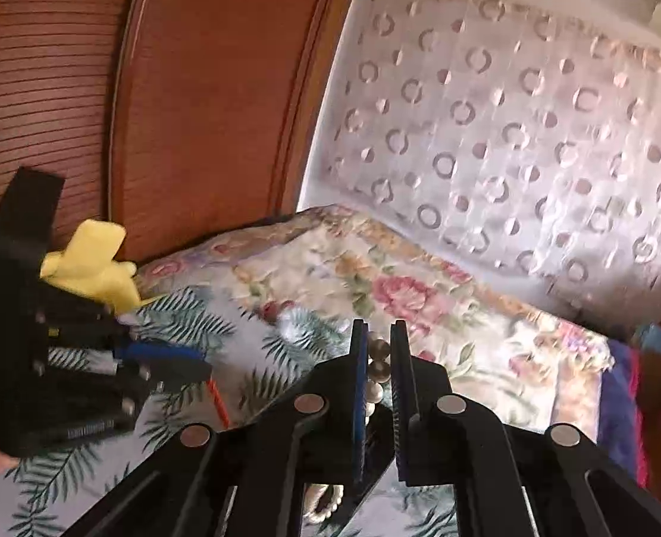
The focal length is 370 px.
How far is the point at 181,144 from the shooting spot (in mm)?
973

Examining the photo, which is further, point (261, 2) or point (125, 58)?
point (261, 2)

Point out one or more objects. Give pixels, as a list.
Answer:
- cream bead necklace (377,366)
- wooden wardrobe (82,49)
- red strand (218,396)

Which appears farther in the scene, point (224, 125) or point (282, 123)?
point (282, 123)

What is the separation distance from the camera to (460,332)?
1.078 metres

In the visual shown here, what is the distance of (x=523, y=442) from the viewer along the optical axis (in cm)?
6.6

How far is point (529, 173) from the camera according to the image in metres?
1.706

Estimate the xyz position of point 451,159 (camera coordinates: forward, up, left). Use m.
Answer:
(1.922, 0.616, -0.677)

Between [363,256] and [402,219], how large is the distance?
0.959 metres

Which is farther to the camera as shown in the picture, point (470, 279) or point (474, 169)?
point (474, 169)

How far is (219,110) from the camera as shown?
1.025m

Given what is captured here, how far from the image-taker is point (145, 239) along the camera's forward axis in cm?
101.6

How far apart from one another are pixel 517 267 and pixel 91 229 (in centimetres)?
202.0

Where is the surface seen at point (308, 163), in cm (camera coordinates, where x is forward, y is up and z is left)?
(245.8, 72.0, 16.1)

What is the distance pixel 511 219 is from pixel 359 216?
0.925m

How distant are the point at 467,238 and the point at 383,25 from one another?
140.8cm

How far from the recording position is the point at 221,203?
1.238m

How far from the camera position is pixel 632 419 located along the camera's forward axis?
2.507 ft
